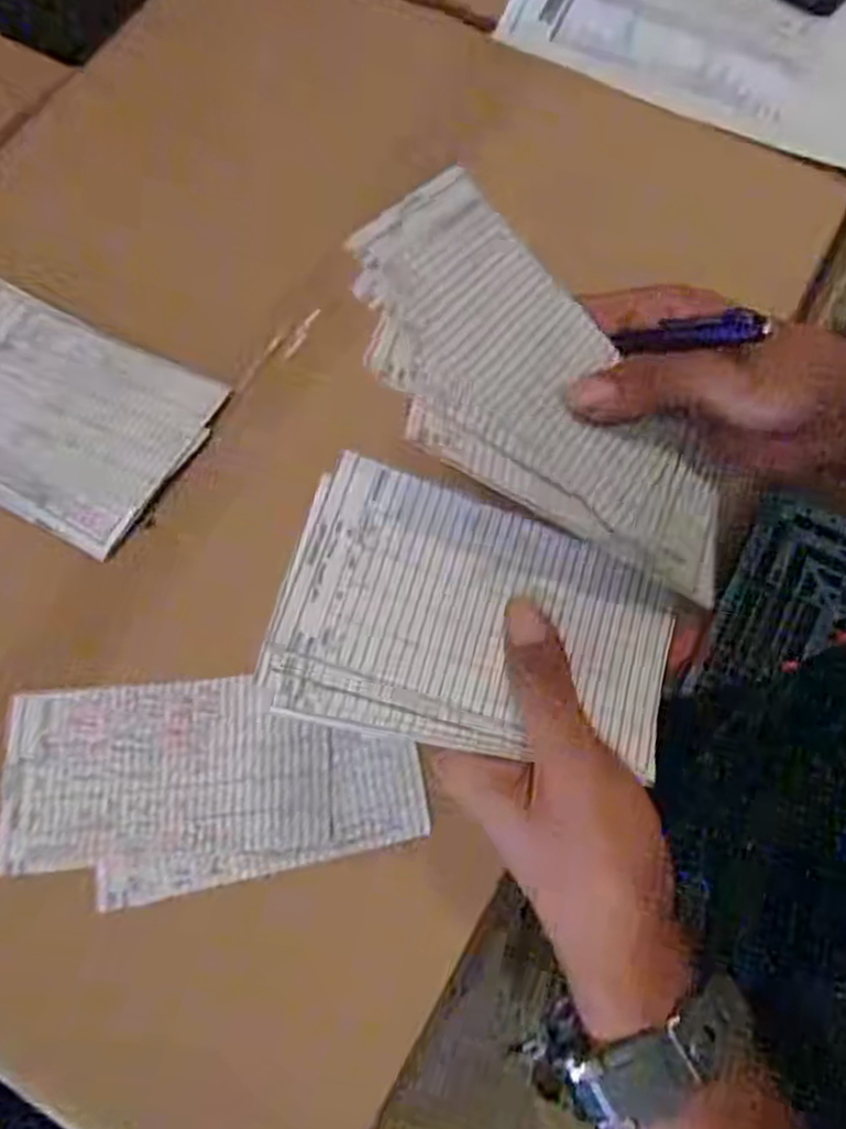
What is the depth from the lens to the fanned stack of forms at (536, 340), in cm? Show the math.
Edges: (383, 210), (709, 609)
Real size across the line of sight ≈ 19.9 cm
Size in the image = √((709 − 383)² + (609 − 210)²) = 515 px
Focal length ≈ 860 px
Distance = focal length × real size / size in the image = 860 × 19.9 / 515 = 33.2 cm
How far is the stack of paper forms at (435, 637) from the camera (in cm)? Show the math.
Edges: (282, 581), (664, 678)
Real size across the line of sight ≈ 14.8 cm
Size in the image = √((664 − 282)² + (678 − 581)²) = 394 px
Distance = focal length × real size / size in the image = 860 × 14.8 / 394 = 32.3 cm
